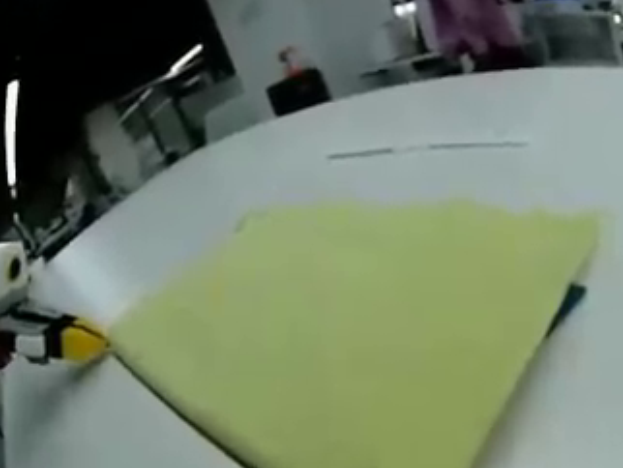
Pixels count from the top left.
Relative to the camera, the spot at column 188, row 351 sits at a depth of twenty-six centimetres.
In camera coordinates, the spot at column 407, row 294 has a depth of twenty-one centimetres.
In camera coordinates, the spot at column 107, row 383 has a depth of thirty centimetres.
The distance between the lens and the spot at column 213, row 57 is three hundred sixty-one centimetres.
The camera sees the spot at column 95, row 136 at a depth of four hundred ninety-three centimetres.
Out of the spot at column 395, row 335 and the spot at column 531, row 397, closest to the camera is the spot at column 531, row 397.
